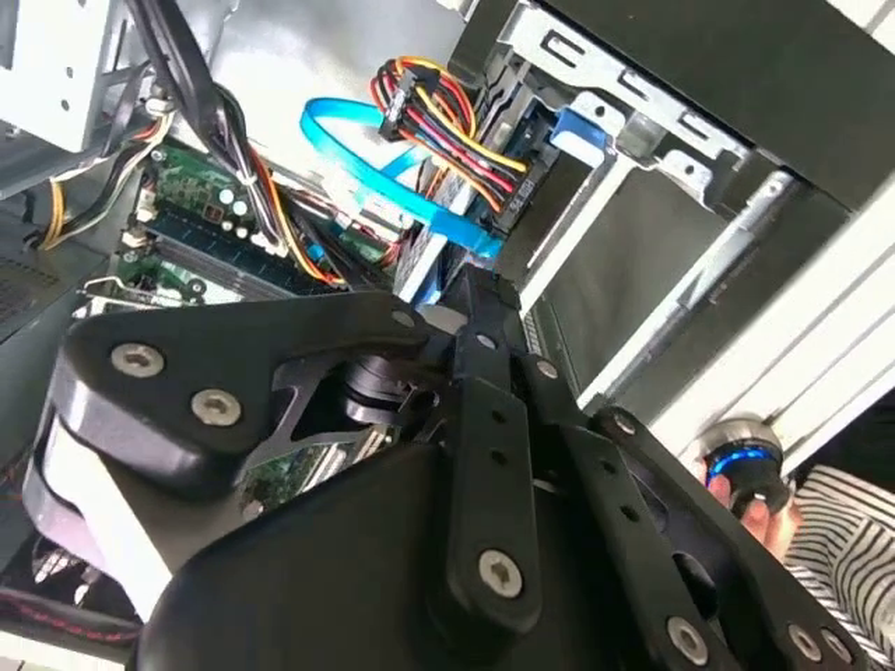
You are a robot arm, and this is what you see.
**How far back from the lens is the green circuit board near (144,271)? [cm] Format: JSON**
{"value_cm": 35.0}

